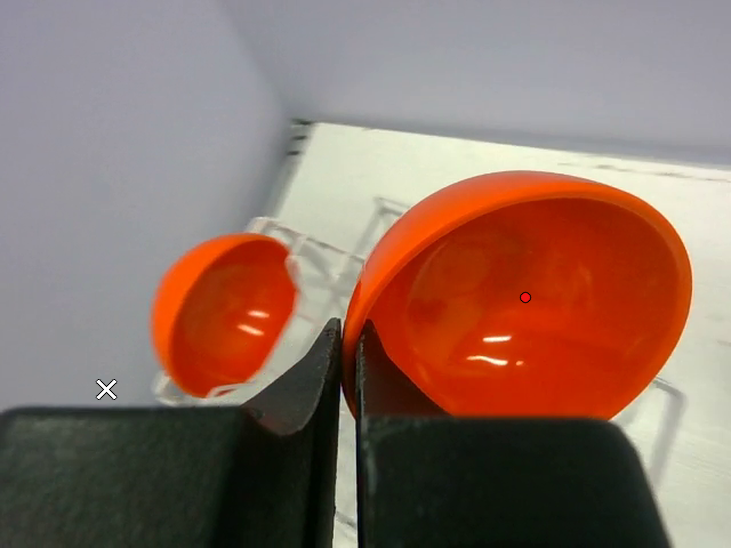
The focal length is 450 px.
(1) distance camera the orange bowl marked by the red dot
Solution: 0.193 meters.
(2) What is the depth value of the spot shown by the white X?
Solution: 0.511 meters.
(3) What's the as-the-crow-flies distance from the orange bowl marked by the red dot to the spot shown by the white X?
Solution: 0.506 meters.
